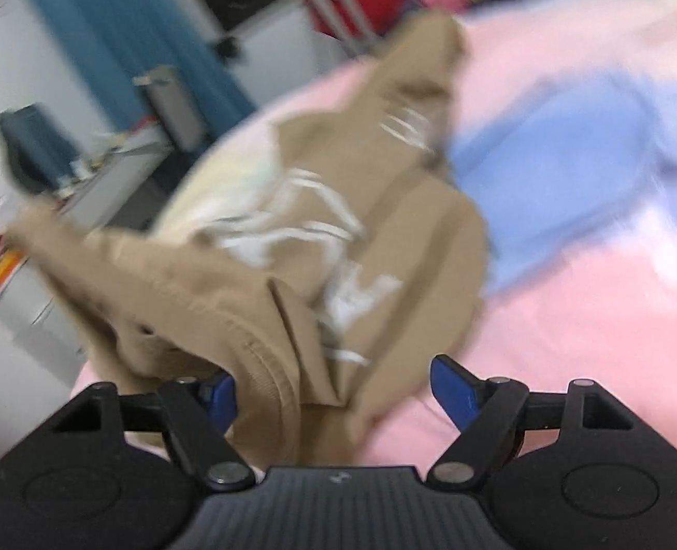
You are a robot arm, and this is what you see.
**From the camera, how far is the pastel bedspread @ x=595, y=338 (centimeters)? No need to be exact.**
15 cm.

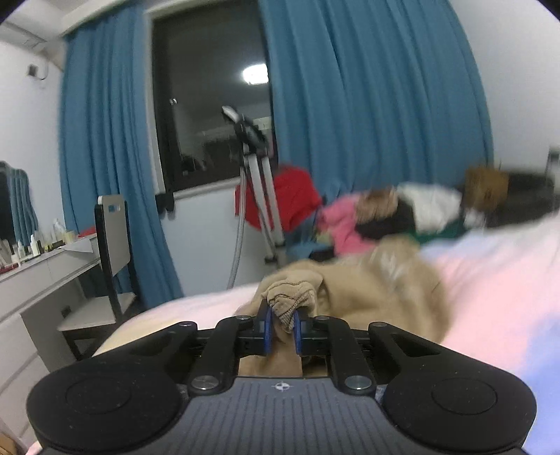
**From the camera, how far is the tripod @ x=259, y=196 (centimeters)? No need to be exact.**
103 cm.

